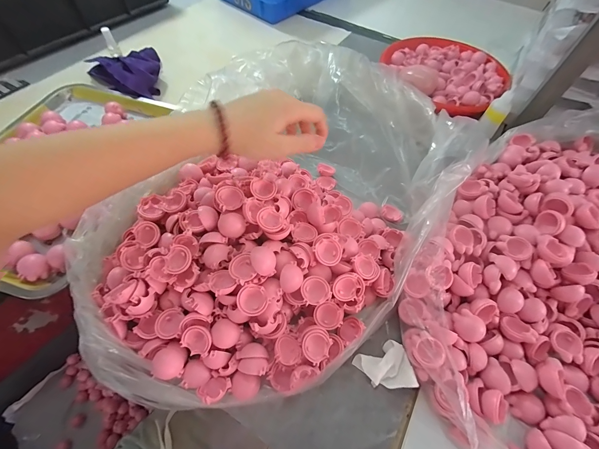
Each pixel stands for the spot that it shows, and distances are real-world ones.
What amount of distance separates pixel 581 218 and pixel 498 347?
0.188 m

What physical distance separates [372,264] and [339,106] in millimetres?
270

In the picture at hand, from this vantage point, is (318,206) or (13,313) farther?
(13,313)

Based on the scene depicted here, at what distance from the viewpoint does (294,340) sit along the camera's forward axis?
301 millimetres

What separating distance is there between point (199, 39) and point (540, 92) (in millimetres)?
705

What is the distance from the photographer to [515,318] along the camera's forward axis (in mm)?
323

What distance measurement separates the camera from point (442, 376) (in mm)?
285

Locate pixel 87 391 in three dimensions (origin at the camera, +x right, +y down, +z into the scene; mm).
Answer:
(-585, 461, 790)

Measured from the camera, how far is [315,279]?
0.302 metres

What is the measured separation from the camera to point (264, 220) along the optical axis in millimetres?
307

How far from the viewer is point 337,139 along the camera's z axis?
1.534ft

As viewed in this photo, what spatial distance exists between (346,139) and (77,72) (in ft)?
1.764

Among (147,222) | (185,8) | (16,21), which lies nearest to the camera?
(147,222)

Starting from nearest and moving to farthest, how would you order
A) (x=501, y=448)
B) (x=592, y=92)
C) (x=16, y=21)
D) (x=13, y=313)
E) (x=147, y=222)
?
(x=501, y=448), (x=147, y=222), (x=592, y=92), (x=16, y=21), (x=13, y=313)

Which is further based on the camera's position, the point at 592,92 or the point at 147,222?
the point at 592,92

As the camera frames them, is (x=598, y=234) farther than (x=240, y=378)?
Yes

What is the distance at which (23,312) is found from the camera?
1.006 metres

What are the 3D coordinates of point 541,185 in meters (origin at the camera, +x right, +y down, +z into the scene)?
(0.314, -0.050, 0.372)

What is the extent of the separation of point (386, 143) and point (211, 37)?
560mm

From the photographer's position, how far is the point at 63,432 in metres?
0.750

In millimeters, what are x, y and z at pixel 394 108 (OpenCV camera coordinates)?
(152, -185, 457)

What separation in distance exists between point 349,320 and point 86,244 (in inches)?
12.45

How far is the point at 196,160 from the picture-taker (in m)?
0.402
